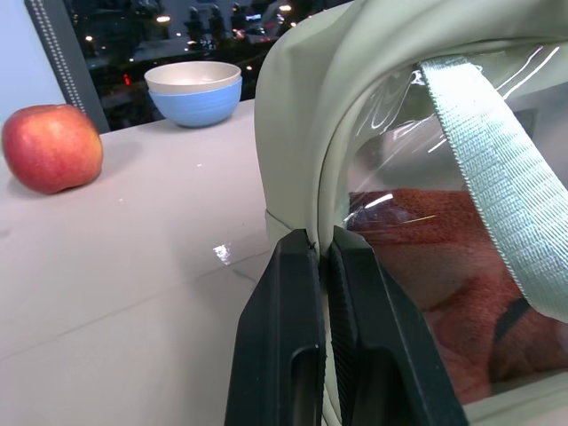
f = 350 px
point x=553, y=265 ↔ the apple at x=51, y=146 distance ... 39 cm
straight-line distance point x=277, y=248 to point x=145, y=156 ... 40 cm
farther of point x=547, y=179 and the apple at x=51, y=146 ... the apple at x=51, y=146
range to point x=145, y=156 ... 43 cm
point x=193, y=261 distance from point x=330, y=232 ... 19 cm
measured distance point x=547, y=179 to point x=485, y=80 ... 3 cm
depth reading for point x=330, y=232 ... 8 cm
